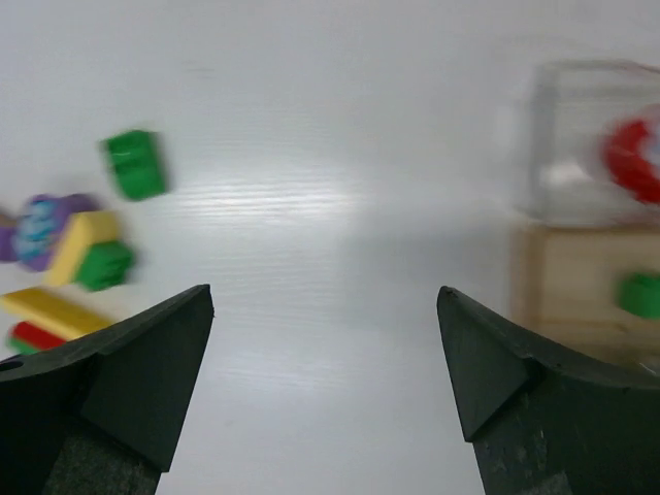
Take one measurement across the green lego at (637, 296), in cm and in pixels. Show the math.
True size: about 2.9 cm
Opposite edges: (637, 272), (637, 316)
Size in the image = 316 - 272 = 44 px
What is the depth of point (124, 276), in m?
0.314
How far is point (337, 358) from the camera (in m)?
0.304
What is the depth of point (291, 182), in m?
0.295
